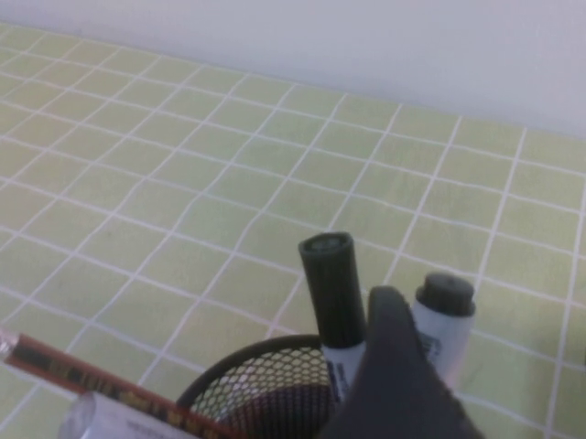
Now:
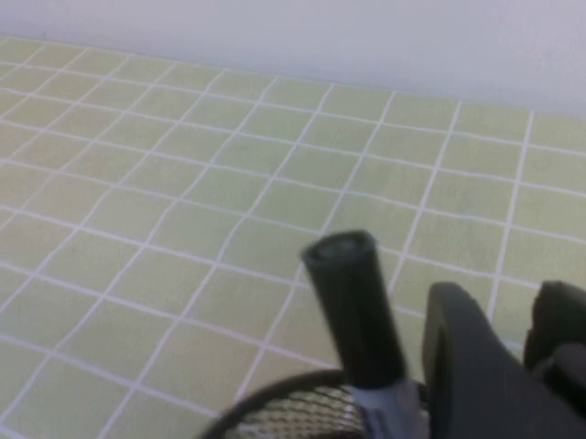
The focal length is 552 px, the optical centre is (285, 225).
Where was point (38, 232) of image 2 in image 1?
[77, 217]
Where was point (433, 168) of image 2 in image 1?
[431, 177]
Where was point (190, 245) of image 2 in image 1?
[211, 235]
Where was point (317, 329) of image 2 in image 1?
hidden
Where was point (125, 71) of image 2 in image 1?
[155, 71]
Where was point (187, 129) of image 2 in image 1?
[210, 129]
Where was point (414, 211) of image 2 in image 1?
[411, 215]
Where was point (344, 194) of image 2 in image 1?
[350, 196]
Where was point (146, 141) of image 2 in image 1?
[173, 138]
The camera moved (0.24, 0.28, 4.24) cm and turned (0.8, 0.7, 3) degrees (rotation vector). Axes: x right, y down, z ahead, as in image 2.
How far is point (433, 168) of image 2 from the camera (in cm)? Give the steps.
Same point in image 1: (431, 177)
Lens distortion: small
Without the rotation = (431, 177) rotated by (-0.8, -0.7, -3) degrees = (421, 178)
Shift in x = 421 - 433 = -12 px
Pixels from centre = 421 - 285 = 136 px
Depth = (focal length × move right - pixels from centre × move ahead) / shift = (552 × 0.24 - 136 × 4.24) / (-12) = (132.48 - 576.64) / (-12) = -444.16 / (-12) = 37.0 cm
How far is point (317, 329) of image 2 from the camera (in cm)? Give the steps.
Same point in image 1: hidden, so can't triangulate
Depth ≈ 27.8 cm
